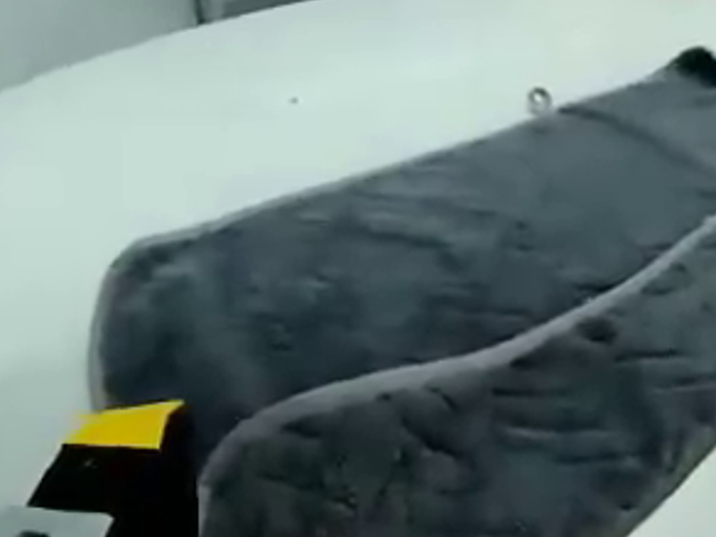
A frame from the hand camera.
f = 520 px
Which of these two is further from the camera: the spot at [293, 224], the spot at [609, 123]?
spot at [609, 123]
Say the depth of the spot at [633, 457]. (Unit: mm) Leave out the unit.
152
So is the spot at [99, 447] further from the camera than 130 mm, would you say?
nope
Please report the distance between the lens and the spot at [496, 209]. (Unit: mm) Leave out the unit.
283
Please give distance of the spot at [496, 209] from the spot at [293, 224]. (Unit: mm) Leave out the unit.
115
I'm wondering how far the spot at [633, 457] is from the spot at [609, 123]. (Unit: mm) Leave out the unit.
283
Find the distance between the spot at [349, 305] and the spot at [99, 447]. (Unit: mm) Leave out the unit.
153
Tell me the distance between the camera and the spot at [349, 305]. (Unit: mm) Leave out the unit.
238
